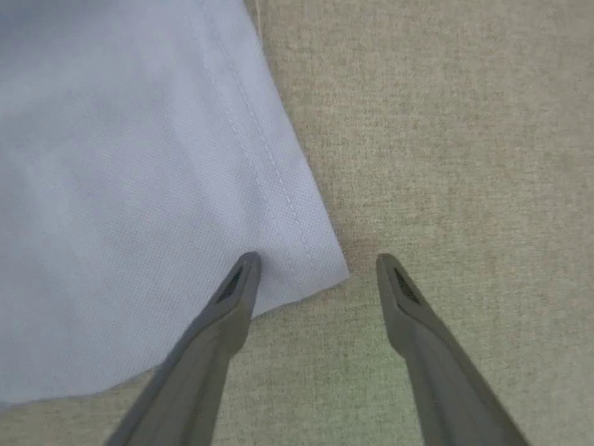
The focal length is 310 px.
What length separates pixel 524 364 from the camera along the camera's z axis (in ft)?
0.38

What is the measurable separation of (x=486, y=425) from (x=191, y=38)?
13.3cm

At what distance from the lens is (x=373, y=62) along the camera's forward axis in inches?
4.44

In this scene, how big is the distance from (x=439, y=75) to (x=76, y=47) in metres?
0.13

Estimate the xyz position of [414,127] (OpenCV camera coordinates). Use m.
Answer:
(0.044, -0.036, 0.113)

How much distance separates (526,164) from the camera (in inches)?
4.67

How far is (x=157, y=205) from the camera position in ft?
0.33

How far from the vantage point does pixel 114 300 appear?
0.10 m

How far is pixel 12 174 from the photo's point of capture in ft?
0.32

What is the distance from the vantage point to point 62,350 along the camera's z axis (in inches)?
3.88

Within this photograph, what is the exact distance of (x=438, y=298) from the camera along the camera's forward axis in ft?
0.36

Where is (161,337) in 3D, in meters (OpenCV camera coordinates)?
(-0.044, 0.037, 0.102)

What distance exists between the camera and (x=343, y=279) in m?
0.11

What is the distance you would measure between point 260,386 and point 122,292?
0.06m

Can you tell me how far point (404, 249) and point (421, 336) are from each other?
0.141ft

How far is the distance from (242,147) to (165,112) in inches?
1.07

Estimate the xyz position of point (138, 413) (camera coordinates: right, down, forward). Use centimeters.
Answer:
(-2.9, 3.5, 5.6)

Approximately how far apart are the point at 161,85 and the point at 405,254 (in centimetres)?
10.3
